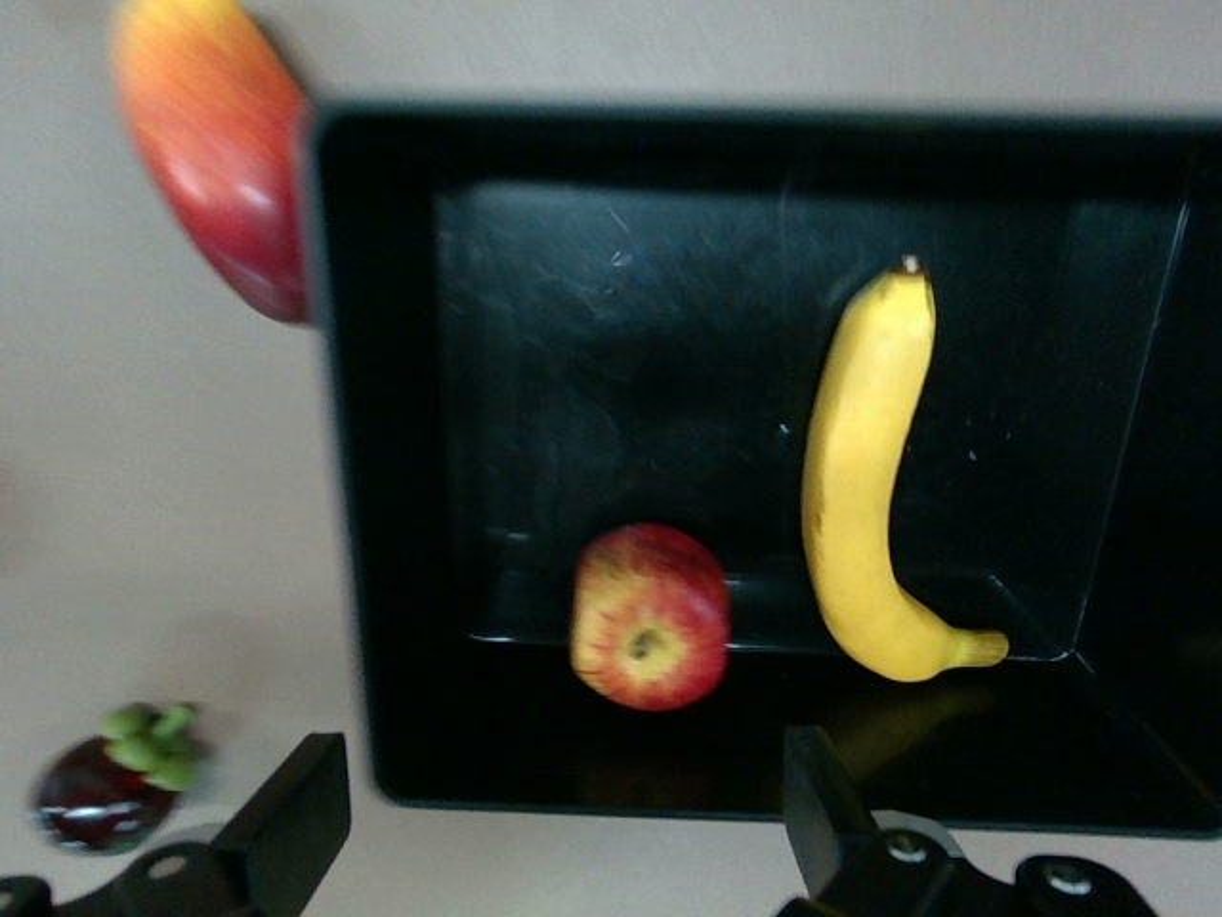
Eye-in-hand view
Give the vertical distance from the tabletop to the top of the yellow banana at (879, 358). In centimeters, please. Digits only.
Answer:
4.0
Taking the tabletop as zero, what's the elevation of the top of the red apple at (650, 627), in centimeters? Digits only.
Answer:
6.8
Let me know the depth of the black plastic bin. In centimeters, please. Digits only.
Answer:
31.6
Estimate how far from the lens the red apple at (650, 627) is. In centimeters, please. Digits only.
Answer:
28.8
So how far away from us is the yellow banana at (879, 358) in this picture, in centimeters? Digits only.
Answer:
27.9
